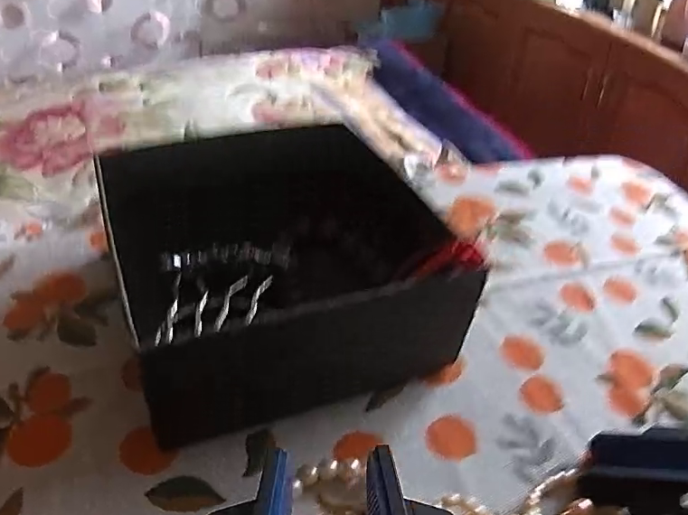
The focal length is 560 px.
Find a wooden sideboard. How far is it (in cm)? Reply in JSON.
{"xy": [574, 83], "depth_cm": 137.6}
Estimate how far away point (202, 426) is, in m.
0.190
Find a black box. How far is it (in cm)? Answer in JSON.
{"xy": [363, 327], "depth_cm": 18.8}
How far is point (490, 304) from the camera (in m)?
0.268
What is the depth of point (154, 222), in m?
0.255
